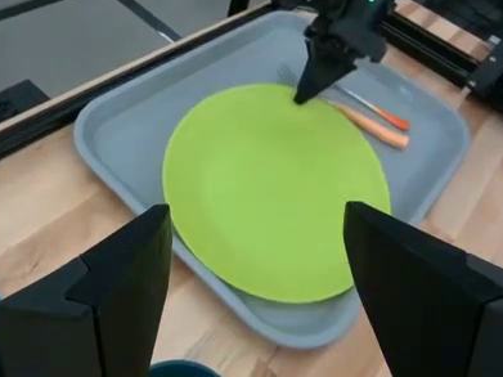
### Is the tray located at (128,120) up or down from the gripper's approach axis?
Move down.

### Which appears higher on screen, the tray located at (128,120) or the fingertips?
The tray located at (128,120) is higher in the picture.

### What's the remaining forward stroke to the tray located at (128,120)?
Approx. 15.5 in.

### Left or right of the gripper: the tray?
Should be left.

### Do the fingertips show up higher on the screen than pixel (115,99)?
No.

